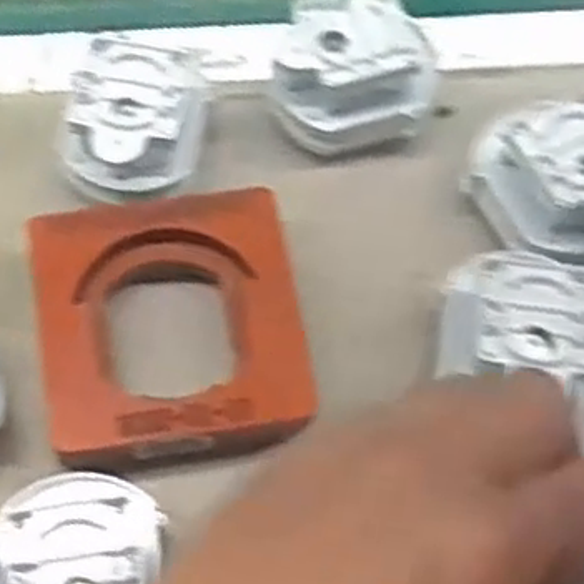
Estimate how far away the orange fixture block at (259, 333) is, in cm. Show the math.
Endpoints: (37, 342), (302, 309)
True size ≈ 10.4 cm
Size in the image = √((302 − 37)² + (342 − 309)²) = 267 px
Focal length ≈ 1090 px
Distance = focal length × true size ÷ size in the image = 1090 × 10.4 ÷ 267 = 42.5 cm
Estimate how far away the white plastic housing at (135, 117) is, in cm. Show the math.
Endpoints: (123, 35), (123, 200)
True size ≈ 6.8 cm
Size in the image = 200 − 35 = 165 px
Distance = focal length × true size ÷ size in the image = 1090 × 6.8 ÷ 165 = 44.9 cm
